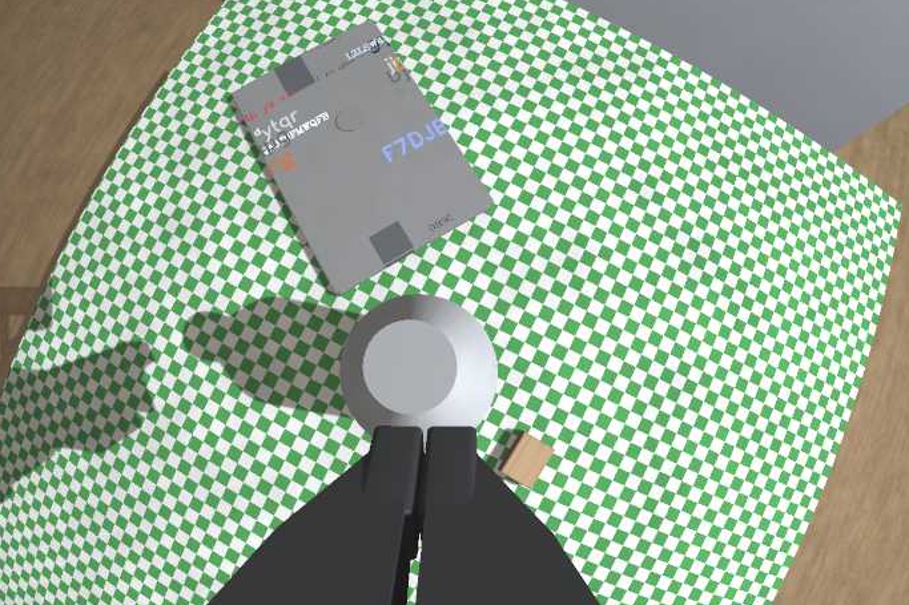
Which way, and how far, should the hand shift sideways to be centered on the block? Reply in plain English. Close to 42 millimetres right.
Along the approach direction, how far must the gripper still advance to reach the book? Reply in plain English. 304 millimetres or so.
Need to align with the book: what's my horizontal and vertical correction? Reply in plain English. Needs 67 millimetres left and 3 millimetres up to point at the book.
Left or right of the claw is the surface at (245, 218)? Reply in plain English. Looks like left.
